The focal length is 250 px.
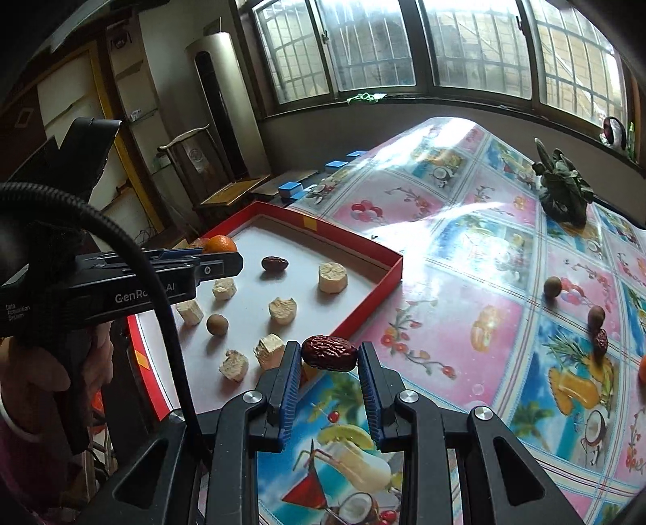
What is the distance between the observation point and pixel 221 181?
162.7 cm

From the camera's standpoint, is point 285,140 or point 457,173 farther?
point 285,140

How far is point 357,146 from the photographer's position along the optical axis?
1.370m

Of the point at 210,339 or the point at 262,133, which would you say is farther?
the point at 262,133

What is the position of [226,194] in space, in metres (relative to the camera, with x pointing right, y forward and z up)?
(-0.647, 1.461, 0.606)

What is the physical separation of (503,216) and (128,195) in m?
2.158

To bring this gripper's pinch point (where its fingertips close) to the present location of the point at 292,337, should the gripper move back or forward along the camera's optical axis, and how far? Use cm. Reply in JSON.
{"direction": "forward", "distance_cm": 9.0}

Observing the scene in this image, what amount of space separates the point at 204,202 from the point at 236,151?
1.545 feet

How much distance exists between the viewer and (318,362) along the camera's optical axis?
0.388ft

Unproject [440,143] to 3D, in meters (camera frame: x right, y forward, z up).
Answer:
(0.224, 0.389, 0.280)

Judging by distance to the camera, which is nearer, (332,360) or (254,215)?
(332,360)

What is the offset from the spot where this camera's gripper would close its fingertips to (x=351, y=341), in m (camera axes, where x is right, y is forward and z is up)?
(0.022, 0.084, -0.010)

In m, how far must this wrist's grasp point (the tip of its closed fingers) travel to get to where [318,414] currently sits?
0.073

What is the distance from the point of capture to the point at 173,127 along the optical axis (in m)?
1.311

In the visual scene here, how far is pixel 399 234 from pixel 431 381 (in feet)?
0.651

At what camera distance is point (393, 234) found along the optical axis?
1.030 ft

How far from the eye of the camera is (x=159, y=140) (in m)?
1.292

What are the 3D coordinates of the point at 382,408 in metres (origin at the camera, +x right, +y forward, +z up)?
(0.019, 0.073, -0.039)

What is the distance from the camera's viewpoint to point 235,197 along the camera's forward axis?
1362mm

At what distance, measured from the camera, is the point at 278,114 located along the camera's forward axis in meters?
1.541

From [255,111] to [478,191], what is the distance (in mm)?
1993

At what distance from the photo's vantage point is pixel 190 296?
116 mm

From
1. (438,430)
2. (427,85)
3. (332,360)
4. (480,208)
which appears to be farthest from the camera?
(427,85)

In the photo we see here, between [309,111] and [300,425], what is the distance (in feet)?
5.872

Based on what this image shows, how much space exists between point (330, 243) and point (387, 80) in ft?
5.088

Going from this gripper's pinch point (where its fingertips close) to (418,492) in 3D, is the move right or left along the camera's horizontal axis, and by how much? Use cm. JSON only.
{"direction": "right", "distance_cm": 2.0}

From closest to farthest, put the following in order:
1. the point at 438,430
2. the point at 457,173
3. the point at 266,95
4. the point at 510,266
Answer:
the point at 438,430, the point at 510,266, the point at 457,173, the point at 266,95
